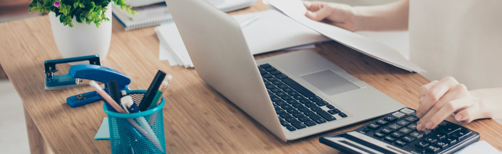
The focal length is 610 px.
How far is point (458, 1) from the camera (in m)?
1.43
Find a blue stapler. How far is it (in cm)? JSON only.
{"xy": [96, 76], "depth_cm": 113.8}
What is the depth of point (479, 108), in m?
1.11
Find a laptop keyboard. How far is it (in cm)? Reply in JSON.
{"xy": [296, 101], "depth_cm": 116.2}
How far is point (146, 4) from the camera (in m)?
1.66
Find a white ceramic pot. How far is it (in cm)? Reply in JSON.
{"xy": [82, 37], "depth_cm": 132.2}
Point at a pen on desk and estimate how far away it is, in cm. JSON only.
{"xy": [152, 90], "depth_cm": 97.9}
